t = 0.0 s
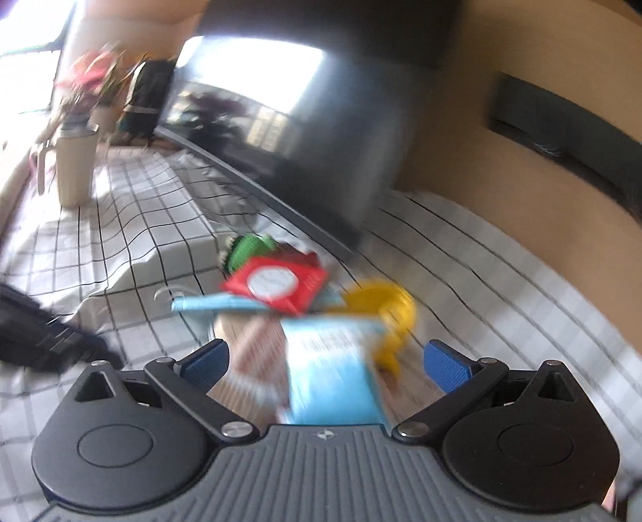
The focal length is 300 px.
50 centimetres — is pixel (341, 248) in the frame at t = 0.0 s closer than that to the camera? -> yes
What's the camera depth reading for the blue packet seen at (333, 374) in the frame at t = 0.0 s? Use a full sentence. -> The blue packet seen at (333, 374) in the frame at t = 0.0 s has a depth from the camera of 18.8 centimetres.
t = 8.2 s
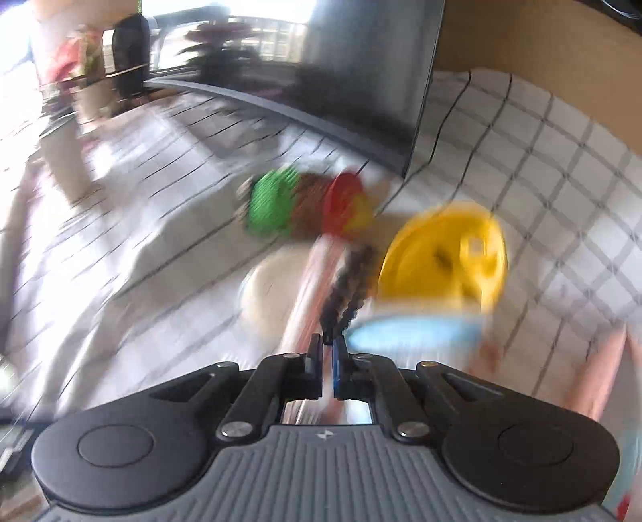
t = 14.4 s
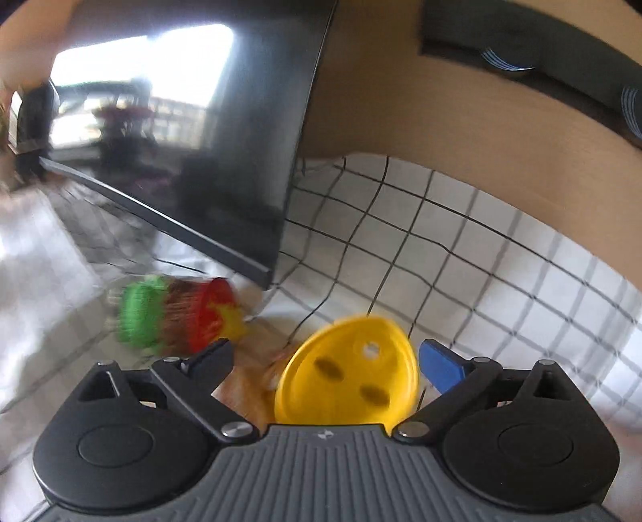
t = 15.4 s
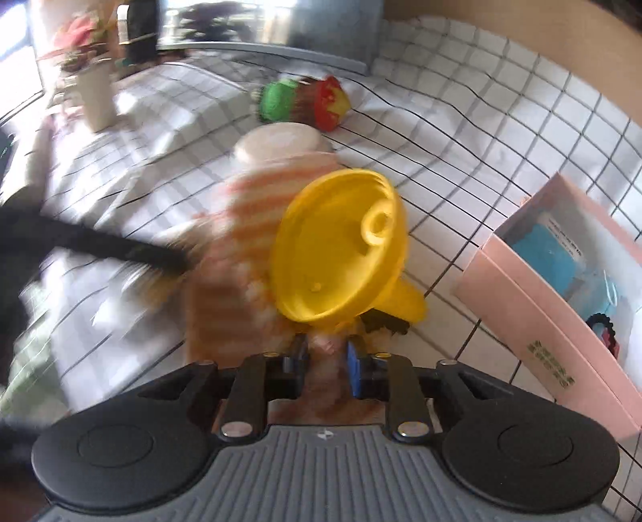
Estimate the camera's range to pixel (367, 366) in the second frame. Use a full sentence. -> The camera sees pixel (367, 366) in the second frame at a depth of 9.1 centimetres.
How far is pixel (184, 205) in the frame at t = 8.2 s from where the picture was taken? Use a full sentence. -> The distance between the lens and pixel (184, 205) in the frame at t = 8.2 s is 26.8 centimetres.
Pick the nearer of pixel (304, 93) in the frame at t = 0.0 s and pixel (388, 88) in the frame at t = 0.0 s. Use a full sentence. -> Of pixel (304, 93) in the frame at t = 0.0 s and pixel (388, 88) in the frame at t = 0.0 s, the lower depth value goes to pixel (388, 88) in the frame at t = 0.0 s.
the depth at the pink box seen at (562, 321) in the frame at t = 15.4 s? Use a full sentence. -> In camera coordinates, the pink box seen at (562, 321) in the frame at t = 15.4 s has a depth of 14.4 centimetres.
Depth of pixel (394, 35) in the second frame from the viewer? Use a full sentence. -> The z-distance from the camera to pixel (394, 35) in the second frame is 16.8 centimetres.
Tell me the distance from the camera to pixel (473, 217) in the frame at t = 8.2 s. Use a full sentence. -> The scene depth at pixel (473, 217) in the frame at t = 8.2 s is 19.3 centimetres.
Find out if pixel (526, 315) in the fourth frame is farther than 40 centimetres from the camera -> no
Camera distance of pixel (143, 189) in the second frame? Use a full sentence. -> Measured from the camera, pixel (143, 189) in the second frame is 29.8 centimetres away.
